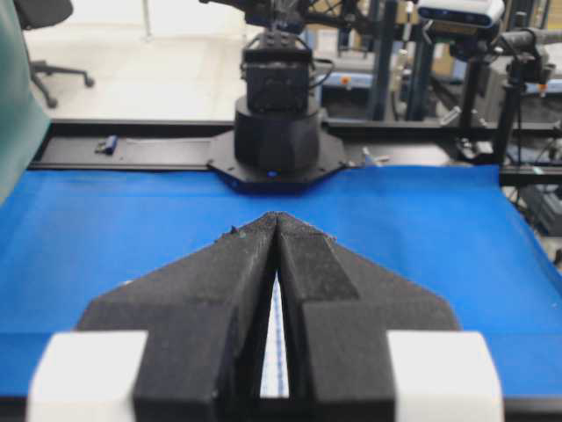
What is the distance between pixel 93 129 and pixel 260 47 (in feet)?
1.197

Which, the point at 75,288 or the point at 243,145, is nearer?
the point at 75,288

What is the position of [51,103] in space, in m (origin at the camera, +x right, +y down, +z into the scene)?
(-1.217, -0.577, 3.088)

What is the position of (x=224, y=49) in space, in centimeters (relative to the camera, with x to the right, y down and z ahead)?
(-35.1, -118.3, 419.0)

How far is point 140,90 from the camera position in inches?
134.34

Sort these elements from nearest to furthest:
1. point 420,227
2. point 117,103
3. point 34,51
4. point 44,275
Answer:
point 44,275, point 420,227, point 117,103, point 34,51

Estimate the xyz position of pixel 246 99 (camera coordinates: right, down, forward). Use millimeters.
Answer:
(-35, -152, 787)

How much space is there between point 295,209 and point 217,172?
0.468 ft

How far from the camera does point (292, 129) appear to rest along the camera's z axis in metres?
0.775

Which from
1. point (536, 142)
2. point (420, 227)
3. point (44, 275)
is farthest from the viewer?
point (536, 142)

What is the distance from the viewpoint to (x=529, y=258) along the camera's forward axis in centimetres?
64.5

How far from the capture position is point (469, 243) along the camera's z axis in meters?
0.673

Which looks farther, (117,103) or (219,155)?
(117,103)

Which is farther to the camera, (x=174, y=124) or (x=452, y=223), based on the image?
(x=174, y=124)

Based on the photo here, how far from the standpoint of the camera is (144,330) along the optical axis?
0.202ft

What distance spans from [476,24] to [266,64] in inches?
11.15

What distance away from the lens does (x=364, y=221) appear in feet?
2.364

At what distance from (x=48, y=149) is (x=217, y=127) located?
27.5 cm

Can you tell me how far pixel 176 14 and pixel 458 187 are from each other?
403.7cm

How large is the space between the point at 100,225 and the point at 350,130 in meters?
0.455

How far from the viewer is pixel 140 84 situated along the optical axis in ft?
11.461

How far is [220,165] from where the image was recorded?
814 mm

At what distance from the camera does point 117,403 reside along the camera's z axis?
0.178ft
